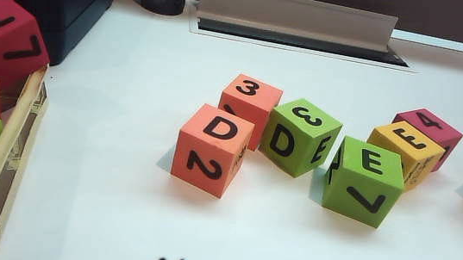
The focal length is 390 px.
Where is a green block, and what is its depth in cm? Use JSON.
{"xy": [300, 133], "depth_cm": 35.8}
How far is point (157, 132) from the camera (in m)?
0.390
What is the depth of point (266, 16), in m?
0.712
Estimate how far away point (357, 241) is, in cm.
32.7
